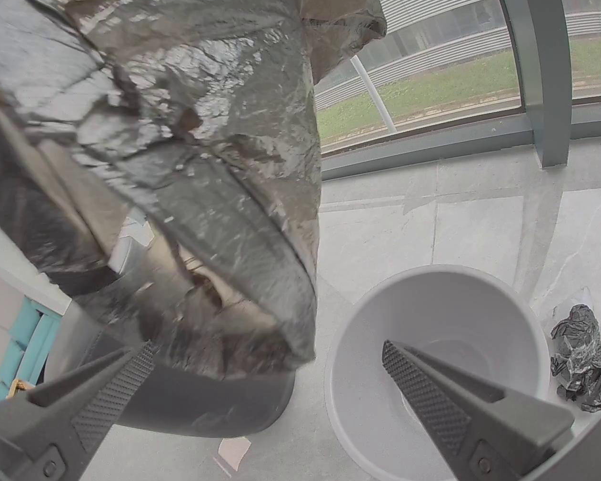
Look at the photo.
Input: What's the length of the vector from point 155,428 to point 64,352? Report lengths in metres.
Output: 0.196 metres
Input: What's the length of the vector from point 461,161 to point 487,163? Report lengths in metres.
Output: 0.069 metres
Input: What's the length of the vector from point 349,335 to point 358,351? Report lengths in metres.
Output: 0.036 metres
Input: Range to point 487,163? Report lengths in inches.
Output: Roughly 20.6 inches.
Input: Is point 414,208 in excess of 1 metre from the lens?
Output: Nope.
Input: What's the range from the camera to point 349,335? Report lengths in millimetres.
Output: About 298 millimetres from the camera.
